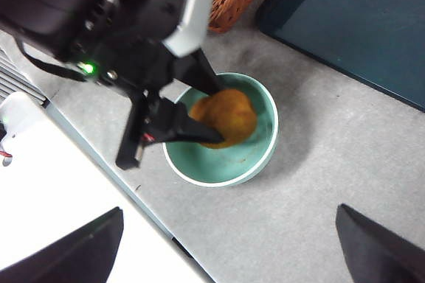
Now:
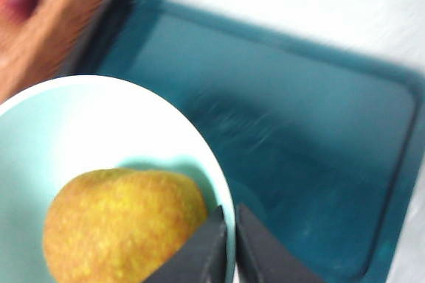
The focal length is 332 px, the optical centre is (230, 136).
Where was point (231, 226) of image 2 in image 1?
moved
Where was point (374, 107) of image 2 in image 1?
out of view
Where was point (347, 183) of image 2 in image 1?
out of view
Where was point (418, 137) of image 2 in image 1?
out of view
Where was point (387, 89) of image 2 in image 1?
out of view
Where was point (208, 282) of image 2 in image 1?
on the gripper
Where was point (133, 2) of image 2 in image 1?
out of view
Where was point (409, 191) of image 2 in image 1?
out of view
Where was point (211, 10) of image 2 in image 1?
out of view
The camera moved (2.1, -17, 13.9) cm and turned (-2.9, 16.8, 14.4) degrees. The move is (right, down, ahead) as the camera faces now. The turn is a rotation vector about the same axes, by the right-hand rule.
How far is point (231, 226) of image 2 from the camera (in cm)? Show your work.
Match in image 1: it moved, so can't triangulate
Estimated depth ≈ 10.7 cm
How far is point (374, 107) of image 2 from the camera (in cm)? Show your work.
Match in image 1: out of view, so can't triangulate
Estimated depth ≈ 23.6 cm
